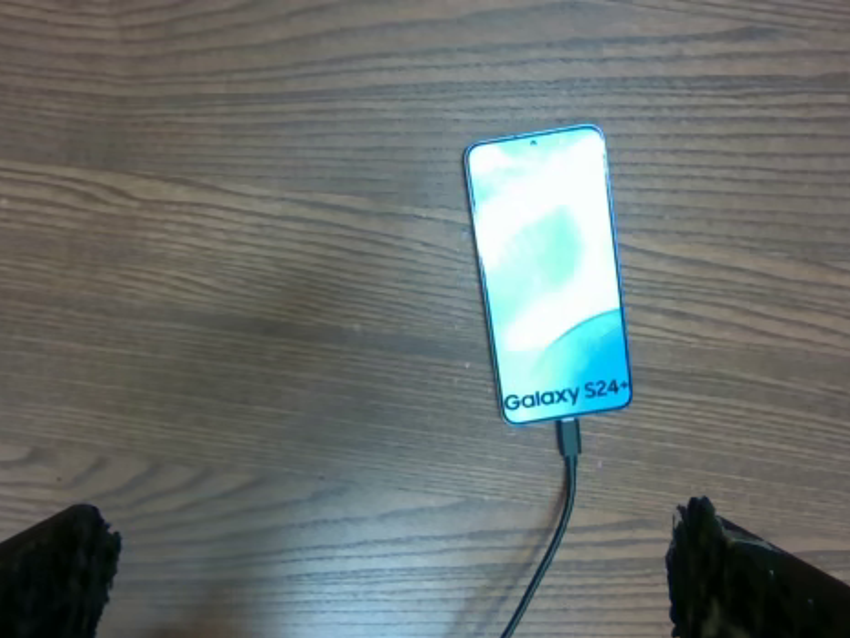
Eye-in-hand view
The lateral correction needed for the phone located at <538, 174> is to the right.
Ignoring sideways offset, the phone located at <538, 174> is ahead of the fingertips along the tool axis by 25 centimeters.
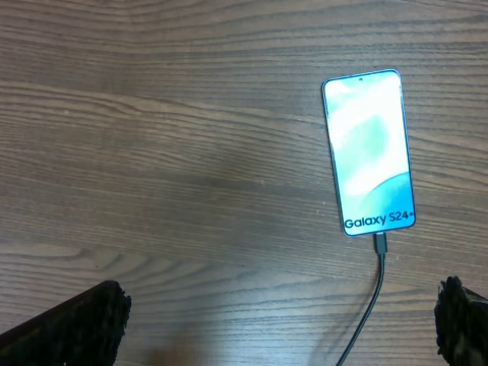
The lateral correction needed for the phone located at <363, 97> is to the right.
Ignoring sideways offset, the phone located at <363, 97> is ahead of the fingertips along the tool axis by 25 centimeters.
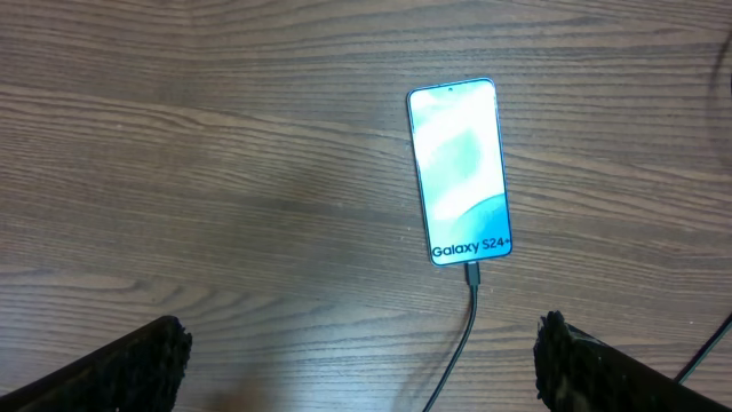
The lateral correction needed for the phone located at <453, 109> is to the right.
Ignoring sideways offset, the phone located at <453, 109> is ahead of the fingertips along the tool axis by 25 centimeters.
